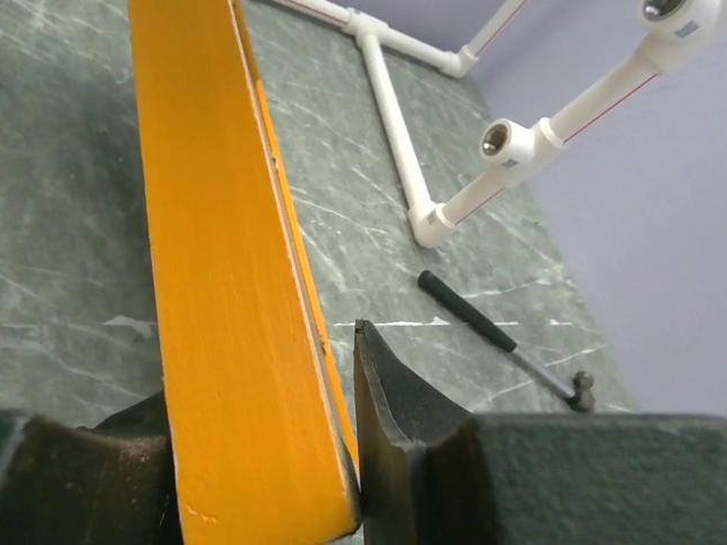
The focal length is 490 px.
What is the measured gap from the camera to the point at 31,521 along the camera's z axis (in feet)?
0.118

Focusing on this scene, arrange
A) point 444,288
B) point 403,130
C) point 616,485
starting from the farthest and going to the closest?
point 403,130 → point 444,288 → point 616,485

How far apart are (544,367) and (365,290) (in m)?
0.223

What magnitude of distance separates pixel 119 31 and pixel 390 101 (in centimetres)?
32.1

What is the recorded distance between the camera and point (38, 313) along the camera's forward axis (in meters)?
0.303

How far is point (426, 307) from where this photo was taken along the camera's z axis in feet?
1.672

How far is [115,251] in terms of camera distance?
35.1 centimetres

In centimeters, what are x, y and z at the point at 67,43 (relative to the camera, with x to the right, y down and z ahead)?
(-26.9, -20.8, 42.6)

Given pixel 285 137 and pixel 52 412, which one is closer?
pixel 52 412

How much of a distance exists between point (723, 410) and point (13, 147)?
2.404 feet

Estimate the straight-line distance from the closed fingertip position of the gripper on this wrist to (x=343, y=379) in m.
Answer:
0.268

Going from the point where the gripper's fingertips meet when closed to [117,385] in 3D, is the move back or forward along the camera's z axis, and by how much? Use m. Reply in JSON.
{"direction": "forward", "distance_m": 0.158}

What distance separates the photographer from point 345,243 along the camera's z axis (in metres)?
0.492

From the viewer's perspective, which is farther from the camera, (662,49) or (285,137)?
(285,137)

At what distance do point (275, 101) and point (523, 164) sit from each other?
0.916 feet

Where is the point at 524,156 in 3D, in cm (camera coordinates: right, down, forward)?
(13.5, -9.9, 42.5)

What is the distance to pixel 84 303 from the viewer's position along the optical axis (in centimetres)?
32.1

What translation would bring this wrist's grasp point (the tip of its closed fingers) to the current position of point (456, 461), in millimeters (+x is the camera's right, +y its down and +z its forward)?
(23, -2, -107)

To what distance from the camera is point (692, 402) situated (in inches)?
23.09

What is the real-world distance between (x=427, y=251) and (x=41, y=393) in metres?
0.393

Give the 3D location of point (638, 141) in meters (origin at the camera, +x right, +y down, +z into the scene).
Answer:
(0.355, -0.170, 0.656)

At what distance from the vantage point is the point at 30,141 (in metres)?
0.359

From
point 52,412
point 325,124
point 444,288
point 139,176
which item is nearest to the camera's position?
point 52,412

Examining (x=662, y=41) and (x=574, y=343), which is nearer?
(x=662, y=41)

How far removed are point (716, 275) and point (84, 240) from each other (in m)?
0.644

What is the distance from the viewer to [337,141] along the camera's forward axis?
568 mm

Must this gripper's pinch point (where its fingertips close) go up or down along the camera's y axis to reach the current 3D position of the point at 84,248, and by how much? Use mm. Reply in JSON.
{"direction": "up", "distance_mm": 36}
